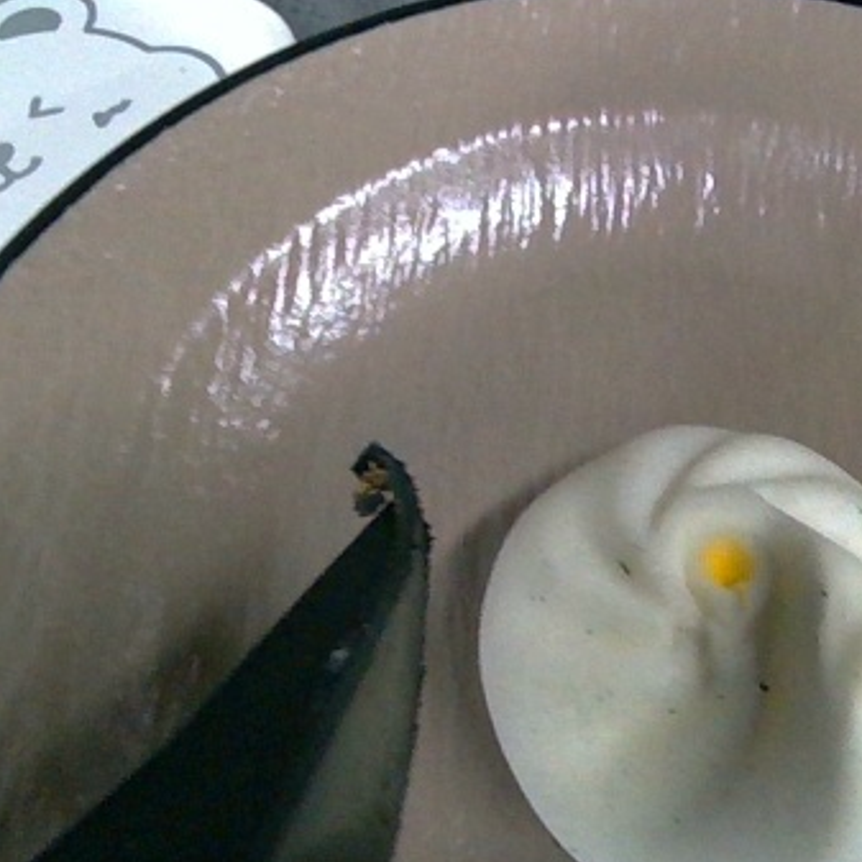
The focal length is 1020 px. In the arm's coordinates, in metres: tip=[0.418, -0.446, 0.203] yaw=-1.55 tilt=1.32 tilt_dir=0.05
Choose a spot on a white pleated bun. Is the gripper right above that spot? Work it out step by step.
White pleated bun: at (704, 668)
Going straight down, the gripper lands at: (640, 612)
Offset right in the image ~ 0.007 m
Offset up in the image ~ -0.006 m
Image right, in the arm's axes = (cos(yaw), sin(yaw)) = (cos(-1.55), sin(-1.55)) = (0.021, -1.000)
Image up, in the arm's axes = (-sin(yaw), cos(yaw)) = (1.000, 0.021)
Move = offset right * image right + offset up * image up = 0.007 * (0.021, -1.000) + (-0.006) * (1.000, 0.021) = (-0.006, -0.007) m
New position = tip + move = (0.418, -0.446) + (-0.006, -0.007) = (0.412, -0.453) m
Length of the move = sqrt((-0.006)**2 + (-0.007)**2) = 0.009 m
Lined up (within 0.02 m)? 0.009 < 0.02, so yes
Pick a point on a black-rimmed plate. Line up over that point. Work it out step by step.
Black-rimmed plate: at (755, 251)
Going straight down, the gripper lands at: (640, 612)
Offset right in the image ~ 0.025 m
Offset up in the image ~ 0.082 m
Image right, in the arm's axes = (cos(yaw), sin(yaw)) = (cos(-1.55), sin(-1.55)) = (0.021, -1.000)
Image up, in the arm's axes = (-sin(yaw), cos(yaw)) = (1.000, 0.021)
Move = offset right * image right + offset up * image up = 0.025 * (0.021, -1.000) + 0.082 * (1.000, 0.021) = (0.083, -0.023) m
New position = tip + move = (0.418, -0.446) + (0.083, -0.023) = (0.501, -0.469) m
Length of the move = sqrt(0.083**2 + (-0.023)**2) = 0.086 m
Already lined up (within 0.02 m)? 0.086 >= 0.02, so no
